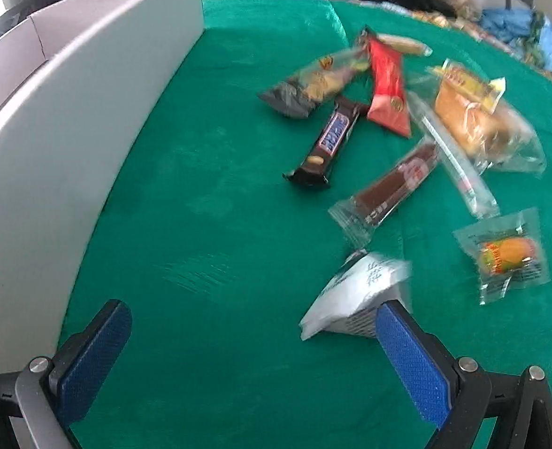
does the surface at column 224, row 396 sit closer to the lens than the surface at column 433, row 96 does yep
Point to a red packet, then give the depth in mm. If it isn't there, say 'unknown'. column 389, row 89, 218 mm
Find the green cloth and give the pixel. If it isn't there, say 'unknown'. column 210, row 187
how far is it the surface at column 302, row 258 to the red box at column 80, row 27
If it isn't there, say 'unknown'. unknown
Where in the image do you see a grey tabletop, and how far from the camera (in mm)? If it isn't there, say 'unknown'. unknown
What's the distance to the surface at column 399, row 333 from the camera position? ~91 mm
